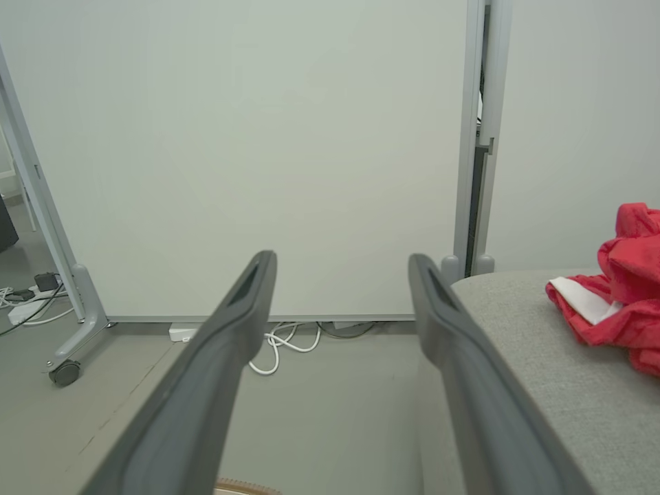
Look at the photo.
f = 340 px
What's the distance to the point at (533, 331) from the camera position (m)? 0.339 m, roughly.
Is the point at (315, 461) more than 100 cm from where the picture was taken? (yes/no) No.
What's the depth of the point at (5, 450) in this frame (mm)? The point at (5, 450) sits about 674 mm away.
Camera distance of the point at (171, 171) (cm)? Estimated at 76.4 cm.
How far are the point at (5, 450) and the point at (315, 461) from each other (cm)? Around 64.2 cm, point to point.
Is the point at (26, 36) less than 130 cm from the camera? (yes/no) Yes.
